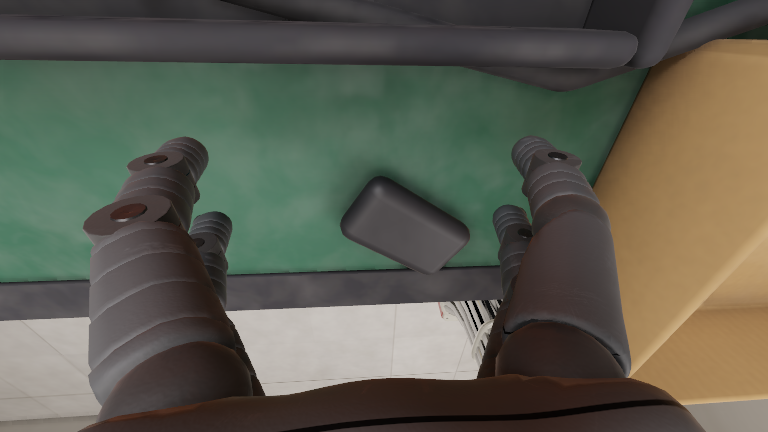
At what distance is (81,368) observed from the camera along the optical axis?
1619mm

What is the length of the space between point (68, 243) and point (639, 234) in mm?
428

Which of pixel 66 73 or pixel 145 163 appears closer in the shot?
pixel 145 163

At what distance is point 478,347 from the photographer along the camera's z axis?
2.768ft

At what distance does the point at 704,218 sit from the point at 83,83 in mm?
357

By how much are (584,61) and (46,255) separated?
1.297ft

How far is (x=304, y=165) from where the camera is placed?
0.674 ft

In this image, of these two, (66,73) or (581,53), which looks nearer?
(581,53)

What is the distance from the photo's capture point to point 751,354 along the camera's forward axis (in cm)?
27.2

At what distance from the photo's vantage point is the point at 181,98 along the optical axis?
0.174m

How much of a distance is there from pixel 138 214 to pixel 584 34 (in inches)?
6.52

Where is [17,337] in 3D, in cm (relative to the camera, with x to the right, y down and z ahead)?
(-184.0, 61.0, 142.5)

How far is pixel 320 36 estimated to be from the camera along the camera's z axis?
10.8cm

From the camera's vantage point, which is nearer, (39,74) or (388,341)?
(39,74)

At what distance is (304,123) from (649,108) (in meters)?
0.221

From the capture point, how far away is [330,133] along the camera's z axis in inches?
7.60

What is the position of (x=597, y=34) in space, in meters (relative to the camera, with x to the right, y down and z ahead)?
(0.087, -0.074, 0.116)

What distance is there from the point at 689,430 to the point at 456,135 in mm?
189

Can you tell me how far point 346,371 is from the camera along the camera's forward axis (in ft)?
6.043

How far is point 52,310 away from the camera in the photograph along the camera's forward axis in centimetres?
26.7

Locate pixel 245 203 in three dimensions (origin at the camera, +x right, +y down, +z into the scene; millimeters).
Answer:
(-107, -10, 220)

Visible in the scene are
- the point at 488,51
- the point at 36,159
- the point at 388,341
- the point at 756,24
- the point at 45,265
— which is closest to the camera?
the point at 488,51

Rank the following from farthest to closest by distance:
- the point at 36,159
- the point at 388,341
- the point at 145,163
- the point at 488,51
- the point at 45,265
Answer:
the point at 388,341 → the point at 45,265 → the point at 36,159 → the point at 488,51 → the point at 145,163
